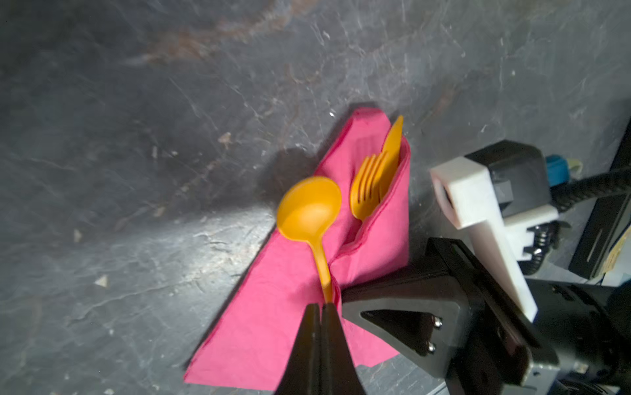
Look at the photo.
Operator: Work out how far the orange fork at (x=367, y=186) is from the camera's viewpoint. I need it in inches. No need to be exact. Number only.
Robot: 6
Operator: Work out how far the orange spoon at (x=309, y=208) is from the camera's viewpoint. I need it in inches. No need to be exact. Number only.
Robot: 5
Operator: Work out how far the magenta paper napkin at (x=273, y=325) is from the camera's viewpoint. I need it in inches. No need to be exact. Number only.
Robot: 6
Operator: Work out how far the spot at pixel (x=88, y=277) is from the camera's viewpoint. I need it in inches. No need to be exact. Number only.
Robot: 4
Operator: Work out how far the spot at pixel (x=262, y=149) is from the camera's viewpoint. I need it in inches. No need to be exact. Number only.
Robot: 5
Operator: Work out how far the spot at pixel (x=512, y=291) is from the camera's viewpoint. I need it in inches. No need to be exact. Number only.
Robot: 5
